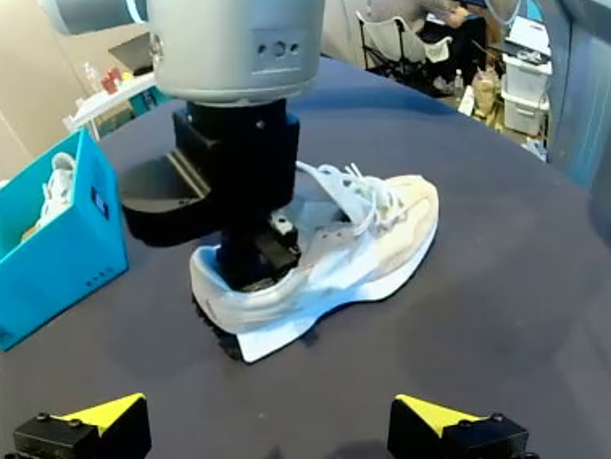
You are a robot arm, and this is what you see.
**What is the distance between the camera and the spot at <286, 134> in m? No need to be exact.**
0.2

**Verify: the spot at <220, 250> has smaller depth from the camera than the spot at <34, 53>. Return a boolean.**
True

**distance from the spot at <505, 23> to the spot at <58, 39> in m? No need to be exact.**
3.0

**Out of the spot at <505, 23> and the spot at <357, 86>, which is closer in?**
spot at <357, 86>

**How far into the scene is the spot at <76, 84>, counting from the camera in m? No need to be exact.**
1.9

